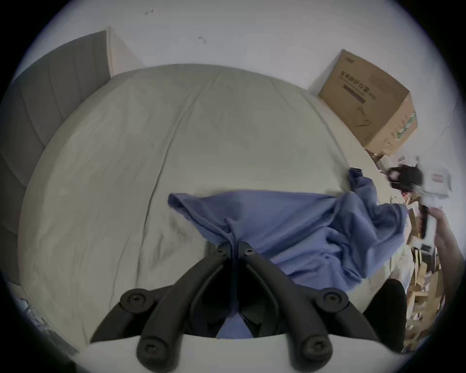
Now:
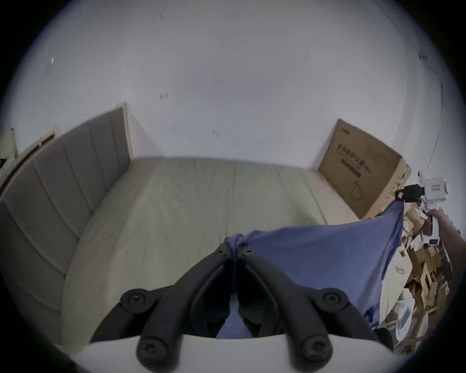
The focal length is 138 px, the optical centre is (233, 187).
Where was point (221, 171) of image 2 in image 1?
[206, 70]
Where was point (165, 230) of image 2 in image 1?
[128, 106]
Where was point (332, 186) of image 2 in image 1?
[333, 110]
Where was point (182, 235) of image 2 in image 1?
[145, 106]
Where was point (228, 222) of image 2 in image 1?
[205, 96]
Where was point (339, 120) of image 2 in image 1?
[343, 50]
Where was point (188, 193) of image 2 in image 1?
[163, 81]
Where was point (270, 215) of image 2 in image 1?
[259, 99]
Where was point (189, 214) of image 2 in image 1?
[159, 92]
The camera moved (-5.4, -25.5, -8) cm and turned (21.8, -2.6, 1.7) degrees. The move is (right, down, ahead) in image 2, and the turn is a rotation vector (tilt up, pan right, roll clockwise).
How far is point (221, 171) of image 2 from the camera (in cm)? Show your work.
Match in image 1: (206, 70)
Lens distortion: too large to triangulate
Estimated depth ~ 79.2 cm
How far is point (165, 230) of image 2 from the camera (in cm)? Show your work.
Match in image 1: (128, 106)
Lens distortion: too large to triangulate
Estimated depth ~ 43.6 cm
